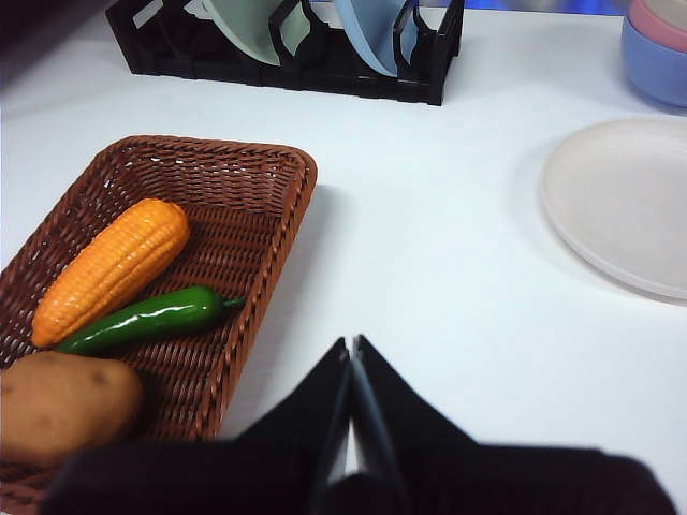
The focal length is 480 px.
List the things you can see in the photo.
There is a brown wicker basket with corn, a green pepper and a brown potato-like item, a black rack holding dishes, a white plate, pink and blue bowls, and a dark gripper.

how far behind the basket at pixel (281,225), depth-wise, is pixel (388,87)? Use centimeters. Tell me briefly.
19.9 cm farther.

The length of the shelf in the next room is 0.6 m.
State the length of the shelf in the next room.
The shelf in the next room is 0.6 m long.

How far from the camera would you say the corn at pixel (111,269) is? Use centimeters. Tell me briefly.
The camera is 34.5 cm from the corn at pixel (111,269).

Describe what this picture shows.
A dark gripper is over a white tabletop with a woven basket of vegetables on the left, a white plate on the right, and a black dish rack at the back.

